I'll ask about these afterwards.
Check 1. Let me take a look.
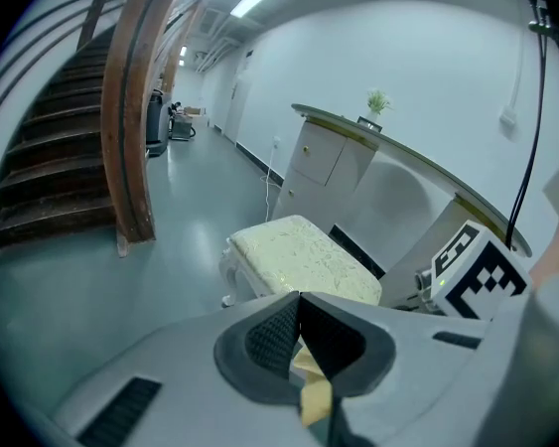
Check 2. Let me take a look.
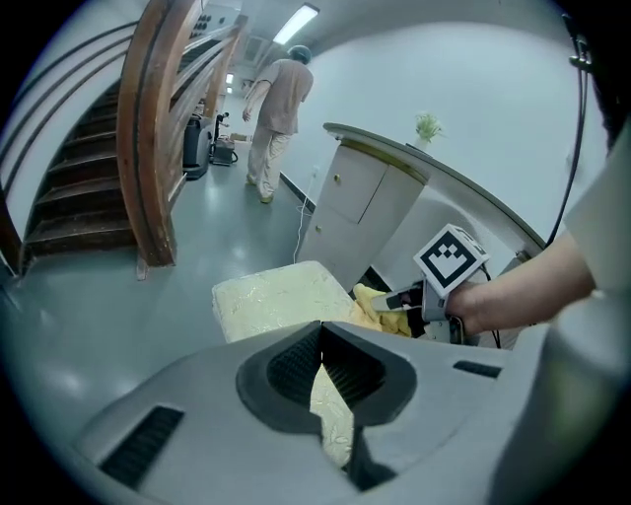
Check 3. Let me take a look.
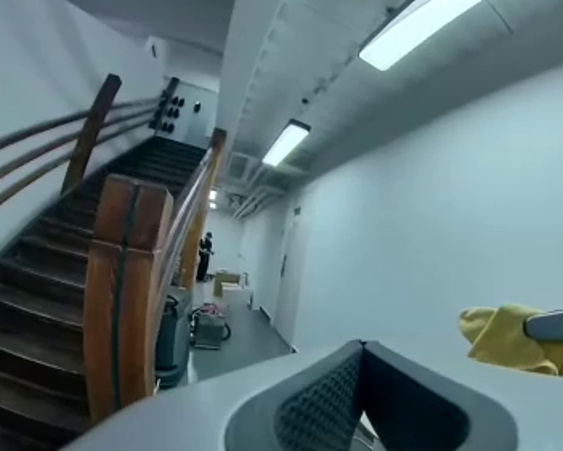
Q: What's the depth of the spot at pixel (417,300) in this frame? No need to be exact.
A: Around 1165 mm.
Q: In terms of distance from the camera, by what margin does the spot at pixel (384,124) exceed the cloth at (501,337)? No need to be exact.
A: Around 1687 mm.
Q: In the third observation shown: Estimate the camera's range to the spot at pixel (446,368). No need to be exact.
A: Around 60 mm.
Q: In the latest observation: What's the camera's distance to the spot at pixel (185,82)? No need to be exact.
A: Around 4138 mm.
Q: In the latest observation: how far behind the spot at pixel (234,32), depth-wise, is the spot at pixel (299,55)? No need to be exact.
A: Around 294 mm.
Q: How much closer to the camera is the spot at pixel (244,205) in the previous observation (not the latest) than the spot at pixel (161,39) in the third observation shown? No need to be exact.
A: 1856 mm.
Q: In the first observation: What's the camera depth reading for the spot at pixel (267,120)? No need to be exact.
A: Around 1729 mm.
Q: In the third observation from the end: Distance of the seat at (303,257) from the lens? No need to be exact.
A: Around 328 mm.
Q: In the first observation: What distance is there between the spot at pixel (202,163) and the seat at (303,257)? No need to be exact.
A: Around 1772 mm.
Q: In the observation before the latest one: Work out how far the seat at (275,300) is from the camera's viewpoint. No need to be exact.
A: Around 243 mm.
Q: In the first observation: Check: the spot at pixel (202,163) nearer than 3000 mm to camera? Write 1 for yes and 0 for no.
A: 1
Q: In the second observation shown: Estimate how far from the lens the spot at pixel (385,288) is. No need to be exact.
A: Around 957 mm.
